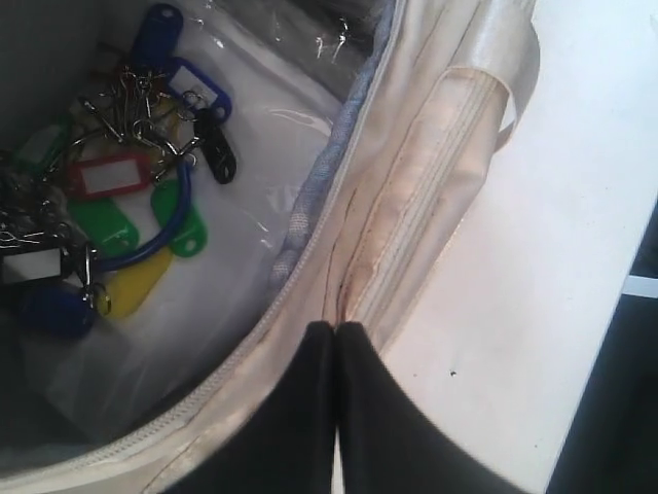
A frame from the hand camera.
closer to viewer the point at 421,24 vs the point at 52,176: the point at 421,24
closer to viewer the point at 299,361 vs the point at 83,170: the point at 299,361
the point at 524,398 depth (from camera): 30.6 cm
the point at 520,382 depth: 30.9 cm
